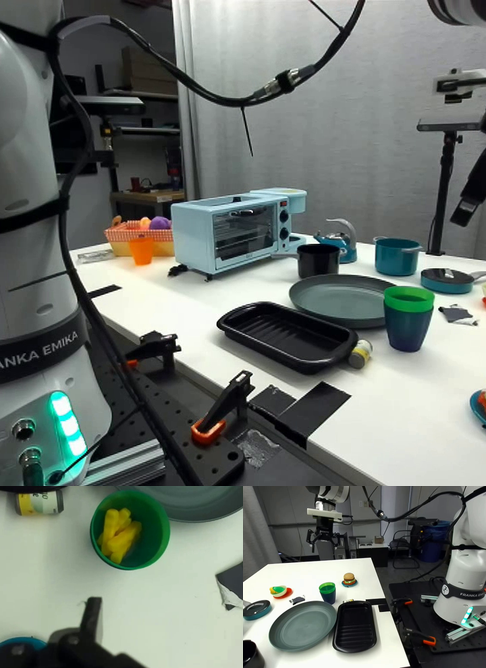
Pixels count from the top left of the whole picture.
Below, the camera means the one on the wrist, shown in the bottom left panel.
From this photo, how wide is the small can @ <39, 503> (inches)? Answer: 1.0 inches
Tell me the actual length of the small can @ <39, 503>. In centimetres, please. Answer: 5.2 centimetres
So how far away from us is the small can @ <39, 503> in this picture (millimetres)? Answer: 357 millimetres
